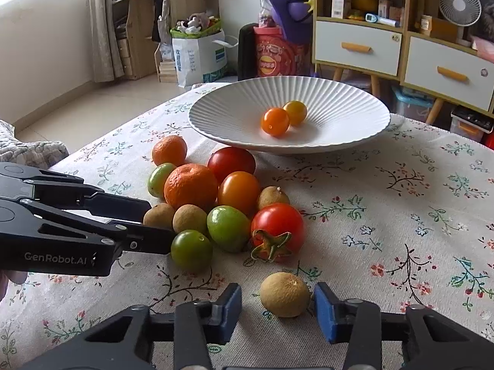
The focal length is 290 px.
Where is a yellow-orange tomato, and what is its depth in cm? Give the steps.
Location: (240, 188)
Opposite edges: (220, 184), (257, 197)
Span in the image = √((257 - 220)² + (197 - 184)²) = 39 px
Real span ≈ 2.9 cm
Depth = focal length × real span / span in the image = 290 × 2.9 / 39 = 21.6 cm
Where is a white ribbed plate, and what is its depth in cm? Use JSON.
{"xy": [344, 116], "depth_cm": 29.4}
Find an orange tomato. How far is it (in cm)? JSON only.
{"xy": [295, 109], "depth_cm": 29.6}
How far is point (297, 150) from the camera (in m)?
0.203
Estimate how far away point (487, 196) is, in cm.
23.1
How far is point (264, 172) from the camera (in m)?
0.249
